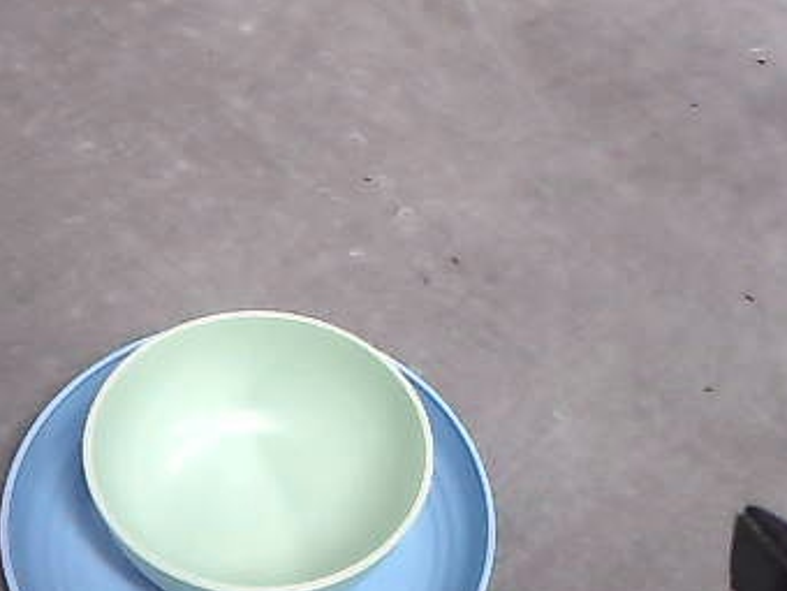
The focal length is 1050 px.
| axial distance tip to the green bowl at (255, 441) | 31.8cm |
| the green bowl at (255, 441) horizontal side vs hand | Left |
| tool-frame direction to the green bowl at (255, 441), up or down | Down |
